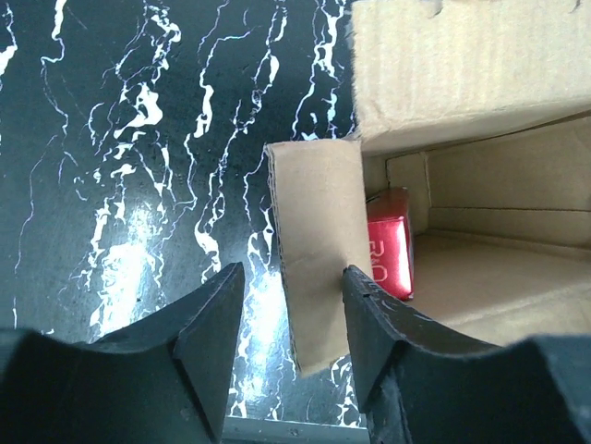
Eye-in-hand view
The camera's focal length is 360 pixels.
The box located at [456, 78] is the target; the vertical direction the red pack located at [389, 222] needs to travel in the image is up.
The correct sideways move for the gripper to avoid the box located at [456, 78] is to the left.
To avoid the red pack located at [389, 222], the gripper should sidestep left.
